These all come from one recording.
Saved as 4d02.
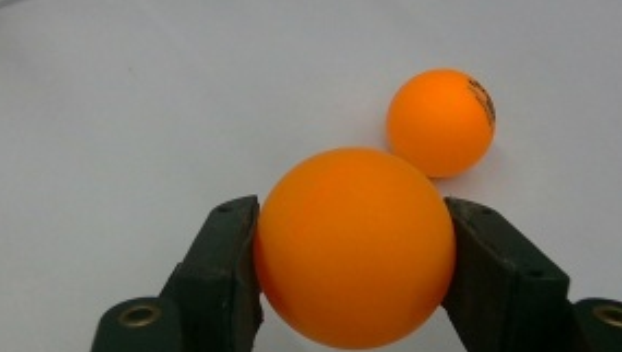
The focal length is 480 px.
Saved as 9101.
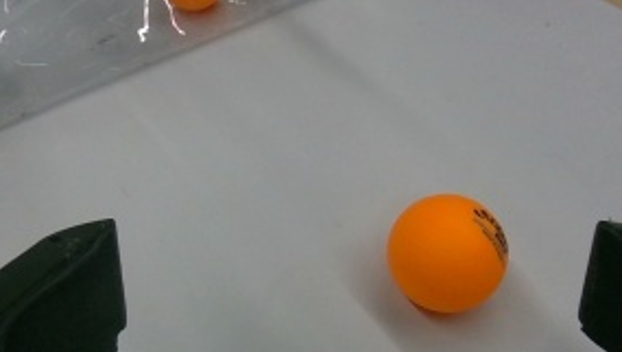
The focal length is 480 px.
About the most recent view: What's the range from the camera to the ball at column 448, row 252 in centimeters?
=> about 14.4 centimeters
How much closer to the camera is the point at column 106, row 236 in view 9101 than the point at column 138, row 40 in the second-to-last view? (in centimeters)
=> 14.2 centimeters
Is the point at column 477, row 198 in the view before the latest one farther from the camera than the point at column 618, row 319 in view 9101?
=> yes
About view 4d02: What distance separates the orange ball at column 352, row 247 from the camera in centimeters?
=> about 6.5 centimeters
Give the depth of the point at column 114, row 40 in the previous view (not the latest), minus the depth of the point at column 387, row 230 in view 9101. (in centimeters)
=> 2.9 centimeters
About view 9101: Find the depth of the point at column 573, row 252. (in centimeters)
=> about 18.4 centimeters
